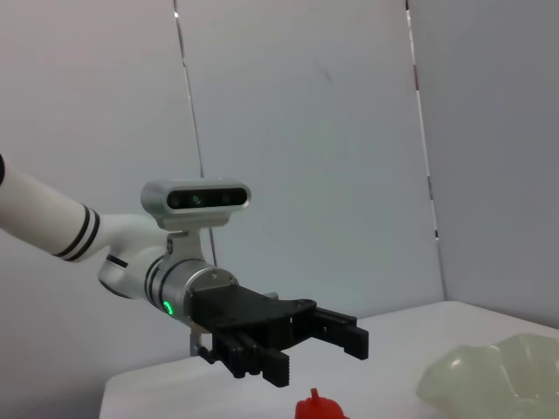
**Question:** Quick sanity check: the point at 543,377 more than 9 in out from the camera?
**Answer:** yes

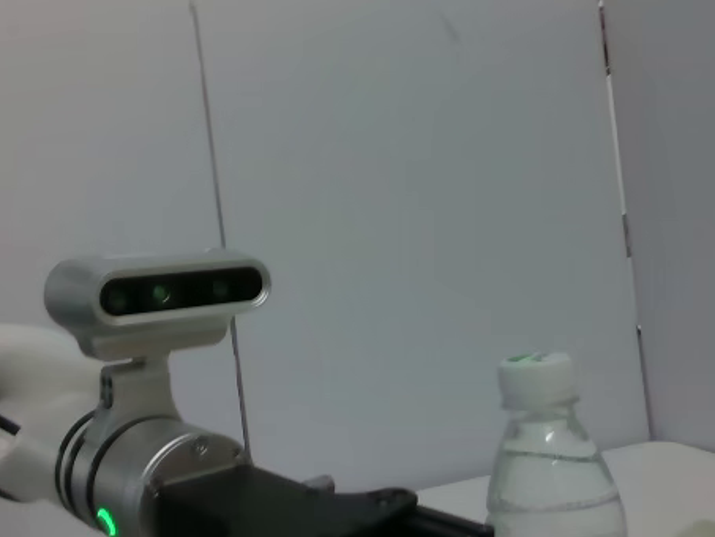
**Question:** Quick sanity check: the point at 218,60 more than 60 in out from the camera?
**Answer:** no

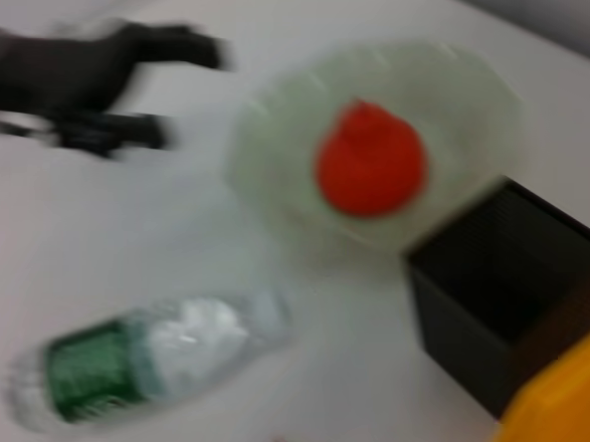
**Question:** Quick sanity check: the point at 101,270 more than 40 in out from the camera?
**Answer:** no

